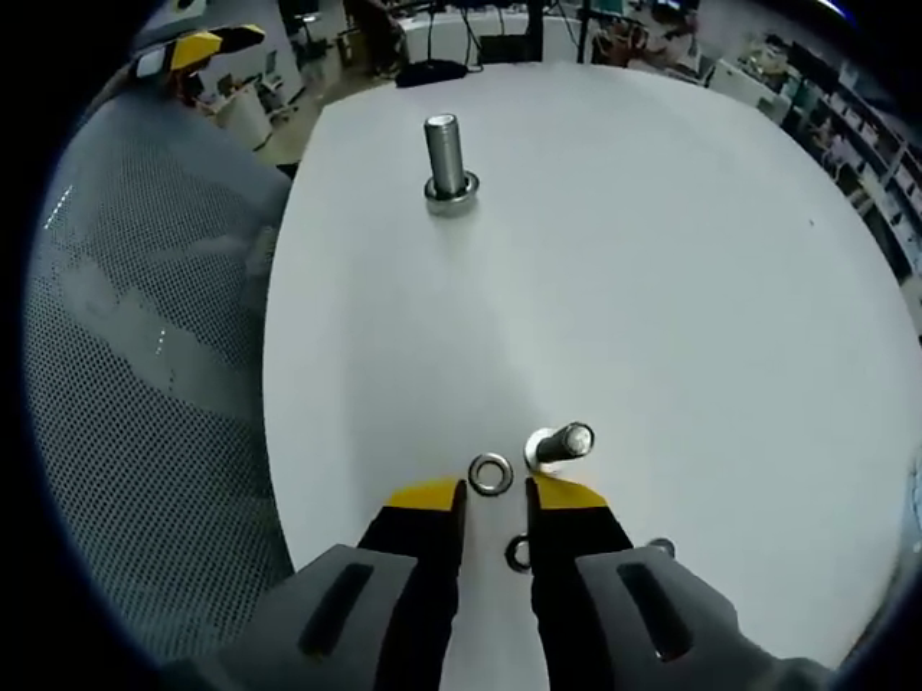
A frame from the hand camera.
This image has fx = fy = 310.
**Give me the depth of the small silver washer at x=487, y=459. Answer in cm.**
13.3 centimetres.

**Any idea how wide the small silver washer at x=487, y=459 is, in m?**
0.020 metres.

